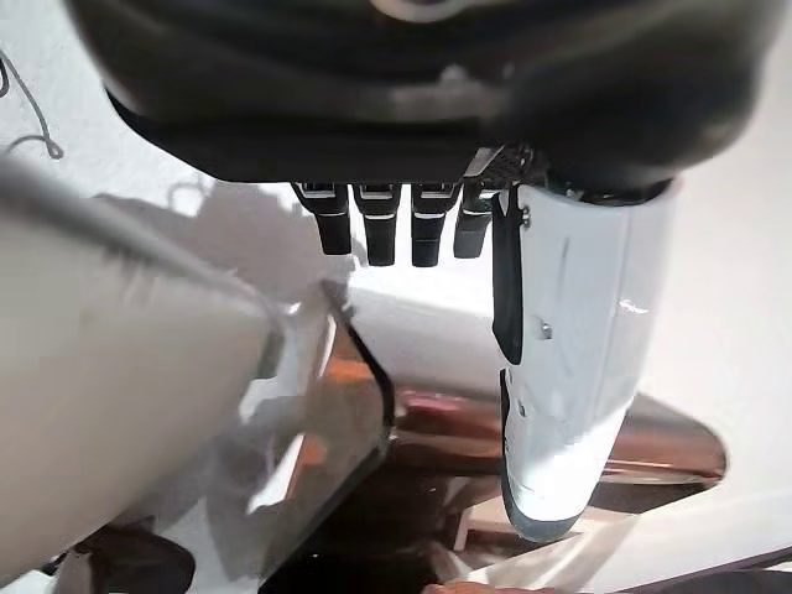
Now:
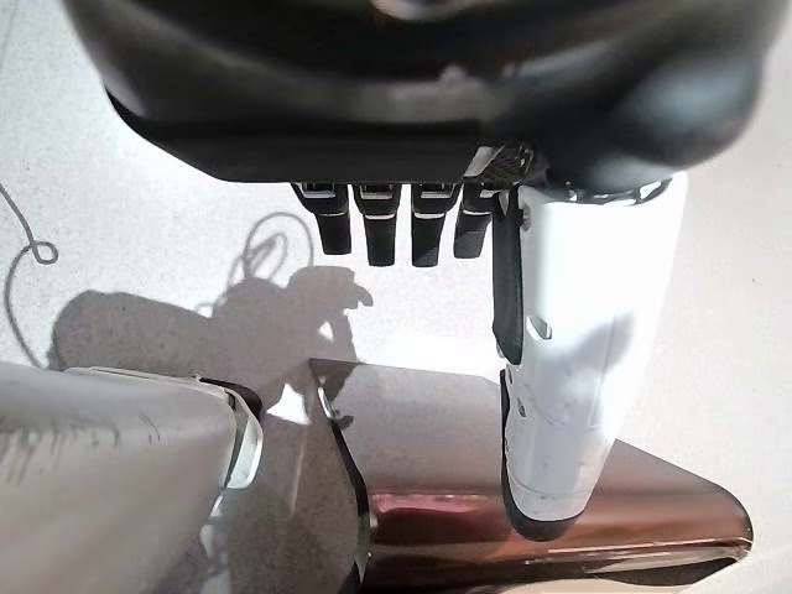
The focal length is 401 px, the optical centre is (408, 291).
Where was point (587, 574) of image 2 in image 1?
hidden
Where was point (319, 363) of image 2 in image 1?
[331, 286]
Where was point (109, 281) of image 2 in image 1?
[128, 181]
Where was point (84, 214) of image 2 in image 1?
[103, 108]
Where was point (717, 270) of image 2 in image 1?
[729, 238]
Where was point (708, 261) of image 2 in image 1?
[722, 228]
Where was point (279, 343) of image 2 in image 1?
[292, 262]
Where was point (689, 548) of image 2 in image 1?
[665, 472]
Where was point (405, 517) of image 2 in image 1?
[423, 412]
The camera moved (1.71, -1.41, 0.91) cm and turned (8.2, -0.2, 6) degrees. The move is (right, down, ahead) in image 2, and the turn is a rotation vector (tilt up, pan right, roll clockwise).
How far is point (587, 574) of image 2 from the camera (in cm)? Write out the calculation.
Same point in image 1: hidden, so can't triangulate
Depth ≈ 21.1 cm
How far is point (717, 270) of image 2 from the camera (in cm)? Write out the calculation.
Same point in image 1: (729, 238)
Lens distortion: small
With the camera's turn undone = (729, 238) rotated by (-8.2, 0.2, -6) degrees = (722, 263)
Disparity in y = 263 - 270 = -7 px, too small to triangulate
Depth ≈ 77.2 cm
